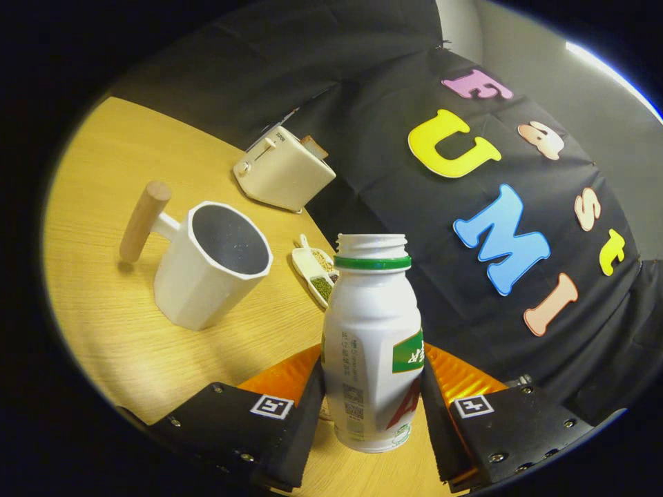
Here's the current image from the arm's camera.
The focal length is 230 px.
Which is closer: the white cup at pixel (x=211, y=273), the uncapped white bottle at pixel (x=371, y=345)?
The uncapped white bottle

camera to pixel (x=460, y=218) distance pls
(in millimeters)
Approximately 626 mm

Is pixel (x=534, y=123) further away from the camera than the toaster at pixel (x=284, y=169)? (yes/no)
Yes

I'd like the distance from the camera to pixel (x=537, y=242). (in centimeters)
Approximately 52.8 cm

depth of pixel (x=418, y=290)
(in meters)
Approximately 0.674 m

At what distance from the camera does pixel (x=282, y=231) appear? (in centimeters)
Approximately 47.7 cm

